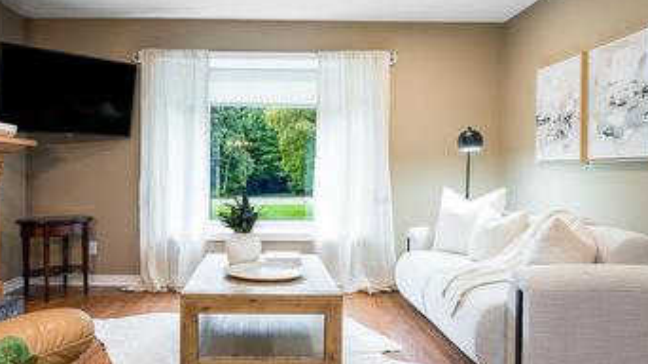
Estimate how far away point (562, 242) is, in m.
2.674
